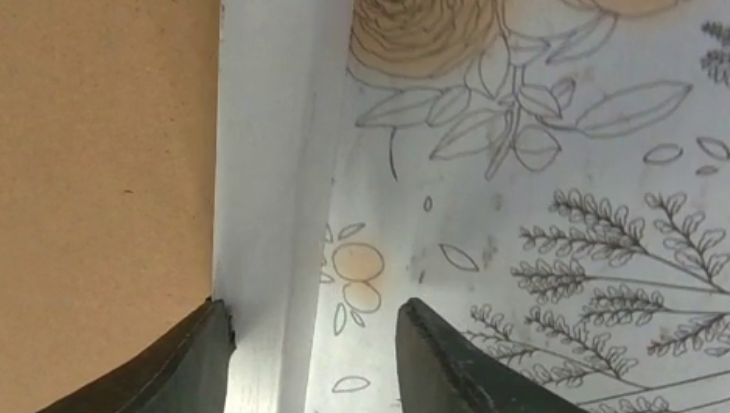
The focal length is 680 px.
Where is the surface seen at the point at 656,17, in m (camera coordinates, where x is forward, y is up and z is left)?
(0.124, 0.033, -0.051)

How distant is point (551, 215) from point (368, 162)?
0.04 metres

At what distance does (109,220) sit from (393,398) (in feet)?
0.29

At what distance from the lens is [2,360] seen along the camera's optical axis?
7.90 inches

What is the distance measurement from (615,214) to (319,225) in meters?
0.06

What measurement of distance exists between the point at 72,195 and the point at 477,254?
0.332ft

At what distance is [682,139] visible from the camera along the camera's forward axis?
5.21 inches

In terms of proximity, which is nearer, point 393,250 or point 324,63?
point 324,63

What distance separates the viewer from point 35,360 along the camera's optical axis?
0.20 meters

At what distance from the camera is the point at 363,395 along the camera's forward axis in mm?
181

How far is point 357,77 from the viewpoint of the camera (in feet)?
0.47

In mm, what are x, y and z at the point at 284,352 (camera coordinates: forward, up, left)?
(165, -36, 20)

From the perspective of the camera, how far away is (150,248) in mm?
168

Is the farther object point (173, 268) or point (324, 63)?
point (173, 268)

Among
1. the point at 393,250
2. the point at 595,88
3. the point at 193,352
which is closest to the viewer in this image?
the point at 193,352

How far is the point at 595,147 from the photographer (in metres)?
0.14

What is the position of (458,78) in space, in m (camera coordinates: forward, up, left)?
(0.137, 0.025, -0.018)

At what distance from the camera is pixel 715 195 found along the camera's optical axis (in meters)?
0.14

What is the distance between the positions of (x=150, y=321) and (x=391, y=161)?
0.269 feet

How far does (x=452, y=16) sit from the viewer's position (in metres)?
0.13

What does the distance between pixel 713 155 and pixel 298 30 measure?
0.08 metres

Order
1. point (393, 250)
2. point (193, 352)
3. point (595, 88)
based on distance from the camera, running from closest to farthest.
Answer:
point (193, 352) < point (595, 88) < point (393, 250)

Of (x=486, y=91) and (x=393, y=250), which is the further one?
(x=393, y=250)
